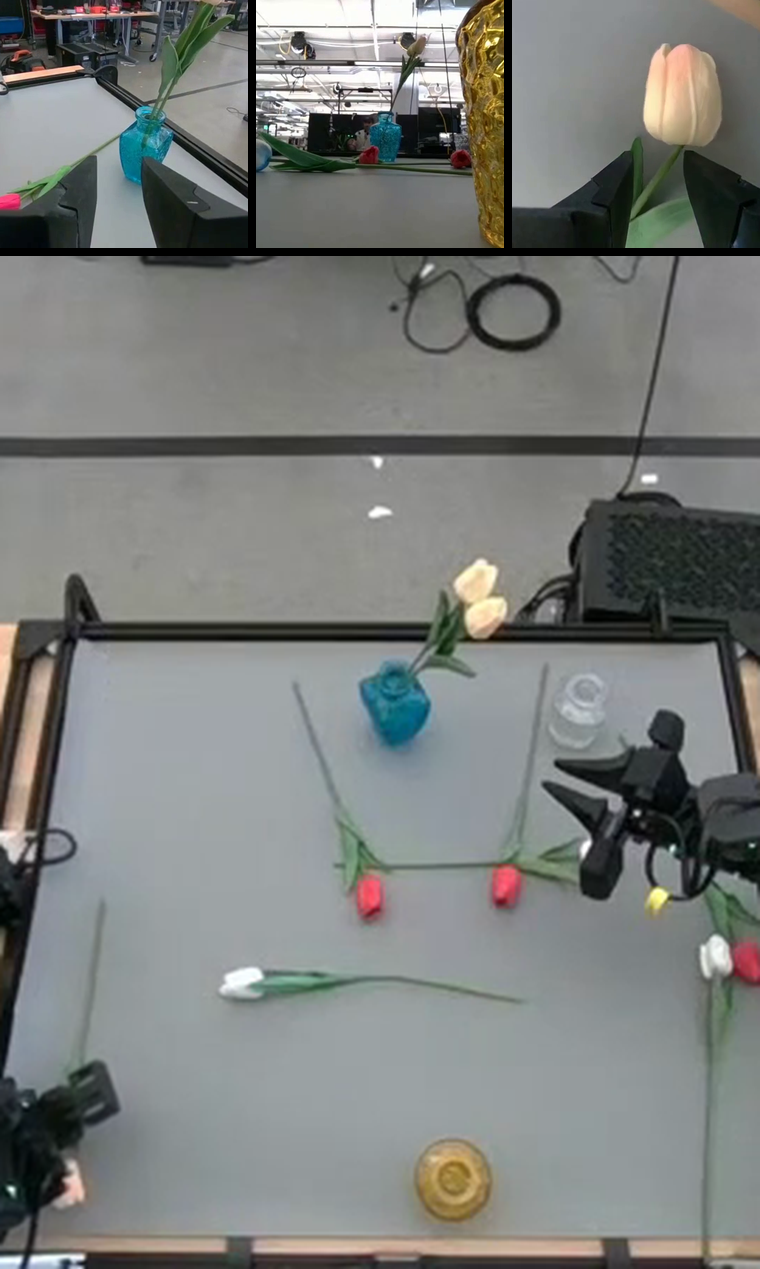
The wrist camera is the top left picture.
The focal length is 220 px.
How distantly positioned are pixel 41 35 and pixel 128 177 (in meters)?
3.882

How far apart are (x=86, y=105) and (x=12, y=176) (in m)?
0.293

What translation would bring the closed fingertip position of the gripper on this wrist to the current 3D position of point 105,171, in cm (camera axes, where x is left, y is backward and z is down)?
(3.2, -29.2, 6.6)

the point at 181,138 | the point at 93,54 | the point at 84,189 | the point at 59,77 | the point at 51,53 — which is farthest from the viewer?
the point at 51,53

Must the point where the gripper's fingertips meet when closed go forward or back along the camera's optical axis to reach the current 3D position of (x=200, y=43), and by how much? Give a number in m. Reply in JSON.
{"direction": "forward", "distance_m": 0.105}

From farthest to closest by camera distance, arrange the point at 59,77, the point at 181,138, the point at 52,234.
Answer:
1. the point at 59,77
2. the point at 181,138
3. the point at 52,234

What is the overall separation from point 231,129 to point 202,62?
1996 mm

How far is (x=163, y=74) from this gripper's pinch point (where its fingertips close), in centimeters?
16.7

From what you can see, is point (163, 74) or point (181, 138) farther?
point (181, 138)

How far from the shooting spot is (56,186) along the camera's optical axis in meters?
0.069

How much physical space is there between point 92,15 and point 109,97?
8.617 ft

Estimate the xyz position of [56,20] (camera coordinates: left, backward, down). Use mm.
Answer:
(900, -2855, -1362)

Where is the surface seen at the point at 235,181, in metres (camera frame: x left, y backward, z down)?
(-0.186, -0.396, 0.097)

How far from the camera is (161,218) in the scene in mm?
82

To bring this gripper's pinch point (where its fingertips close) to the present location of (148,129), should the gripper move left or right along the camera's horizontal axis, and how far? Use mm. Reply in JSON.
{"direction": "right", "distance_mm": 37}

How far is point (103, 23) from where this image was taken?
3.498 m

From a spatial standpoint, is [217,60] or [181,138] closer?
[181,138]

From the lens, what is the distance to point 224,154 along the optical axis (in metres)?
1.837

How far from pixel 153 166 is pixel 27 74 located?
752 millimetres

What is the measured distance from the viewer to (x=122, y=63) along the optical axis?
11.625 ft

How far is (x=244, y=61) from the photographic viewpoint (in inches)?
159.41

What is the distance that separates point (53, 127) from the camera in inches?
19.52

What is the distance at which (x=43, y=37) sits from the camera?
11.991ft

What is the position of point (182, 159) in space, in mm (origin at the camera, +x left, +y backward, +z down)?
(-113, -447, 69)

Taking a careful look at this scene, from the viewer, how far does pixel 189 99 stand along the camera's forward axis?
265.5cm

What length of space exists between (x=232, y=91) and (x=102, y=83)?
2.634 metres

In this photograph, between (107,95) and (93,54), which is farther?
(93,54)
